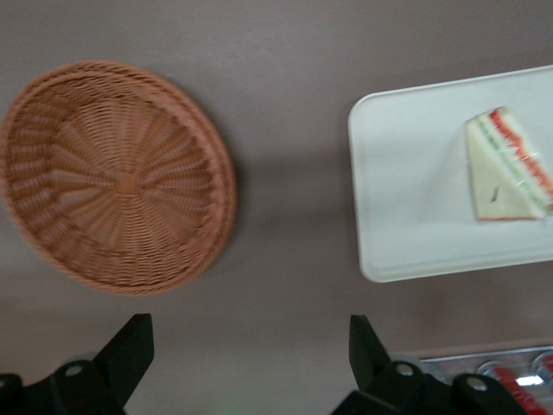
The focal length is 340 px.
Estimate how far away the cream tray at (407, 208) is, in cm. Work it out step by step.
True size ≈ 26.8 cm
Opposite edges: (445, 83), (470, 269)
Size in pixels = √((470 − 445)² + (269 − 83)²) = 188 px
Distance = focal length × true size ÷ size in pixels = 340 × 26.8 ÷ 188 = 48.5 cm
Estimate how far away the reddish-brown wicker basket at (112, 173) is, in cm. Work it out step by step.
True size ≈ 28.8 cm
Opposite edges: (118, 64), (118, 292)
Size in pixels = 292 − 64 = 228 px
Distance = focal length × true size ÷ size in pixels = 340 × 28.8 ÷ 228 = 42.9 cm
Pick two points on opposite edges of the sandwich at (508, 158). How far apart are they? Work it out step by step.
True size ≈ 13.8 cm
Opposite edges: (503, 108), (515, 218)
Size in pixels = √((515 − 503)² + (218 − 108)²) = 111 px
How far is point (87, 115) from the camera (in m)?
0.42
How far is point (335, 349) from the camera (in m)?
0.55
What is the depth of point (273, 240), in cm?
48.5
